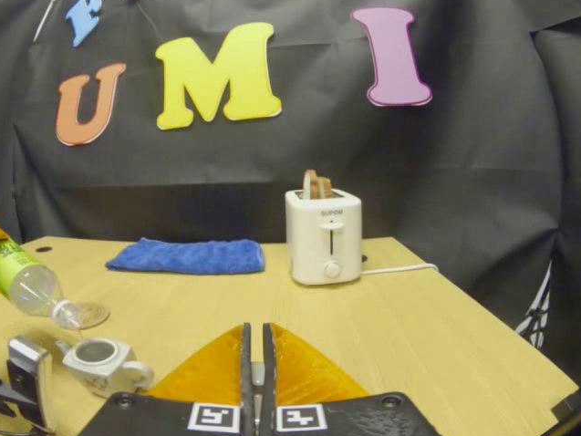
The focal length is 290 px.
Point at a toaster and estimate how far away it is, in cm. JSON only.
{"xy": [325, 219], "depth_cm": 46.4}
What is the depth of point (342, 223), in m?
0.461
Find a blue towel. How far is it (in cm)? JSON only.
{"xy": [215, 257], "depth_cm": 62.4}
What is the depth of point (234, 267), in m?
0.576
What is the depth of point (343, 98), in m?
0.629
